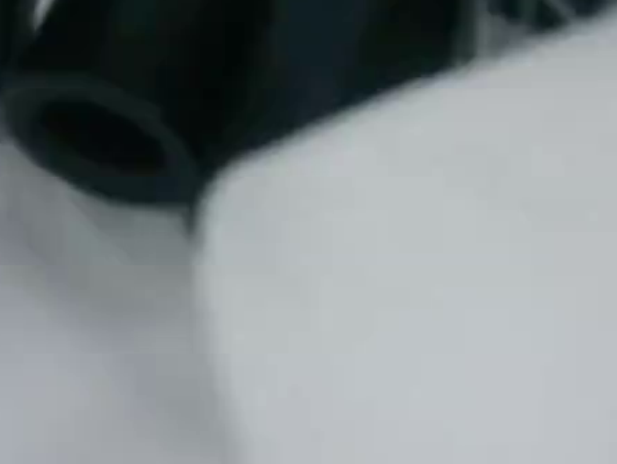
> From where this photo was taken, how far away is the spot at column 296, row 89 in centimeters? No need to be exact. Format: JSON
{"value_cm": 9}
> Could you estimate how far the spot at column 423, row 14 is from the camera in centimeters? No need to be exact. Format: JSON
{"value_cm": 9}
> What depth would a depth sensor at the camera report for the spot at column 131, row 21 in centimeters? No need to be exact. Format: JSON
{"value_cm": 8}
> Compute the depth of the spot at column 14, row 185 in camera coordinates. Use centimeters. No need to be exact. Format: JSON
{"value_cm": 12}
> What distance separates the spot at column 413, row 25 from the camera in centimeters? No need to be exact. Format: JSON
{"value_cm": 9}
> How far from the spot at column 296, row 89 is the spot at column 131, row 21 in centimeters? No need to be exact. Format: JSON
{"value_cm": 2}
